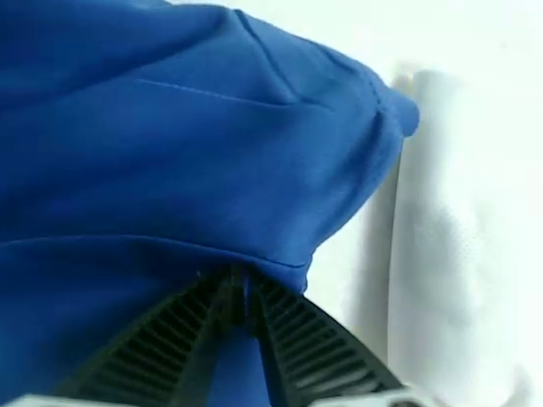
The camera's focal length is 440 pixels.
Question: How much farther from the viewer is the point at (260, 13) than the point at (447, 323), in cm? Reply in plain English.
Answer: by 2.3 cm

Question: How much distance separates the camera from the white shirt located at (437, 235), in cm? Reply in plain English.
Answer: It's about 13.8 cm away.

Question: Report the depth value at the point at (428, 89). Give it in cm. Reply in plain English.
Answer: 15.2 cm.

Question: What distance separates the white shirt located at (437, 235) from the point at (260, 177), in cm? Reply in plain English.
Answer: It comes to 5.7 cm.

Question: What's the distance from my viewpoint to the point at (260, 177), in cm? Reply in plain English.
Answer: 13.5 cm or so.

